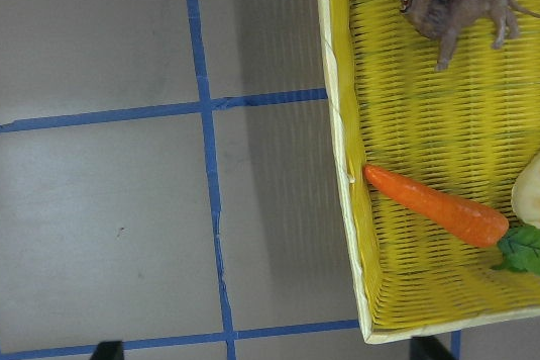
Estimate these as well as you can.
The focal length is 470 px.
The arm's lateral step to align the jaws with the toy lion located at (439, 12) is 151 mm to the right.
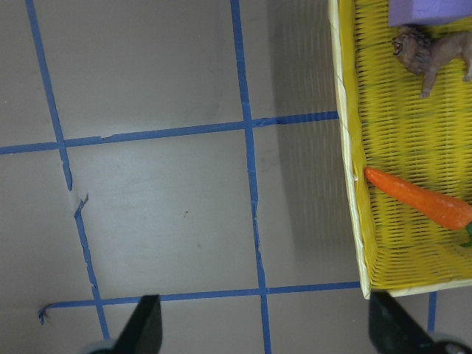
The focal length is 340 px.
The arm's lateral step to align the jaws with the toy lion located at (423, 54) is 183 mm to the right.
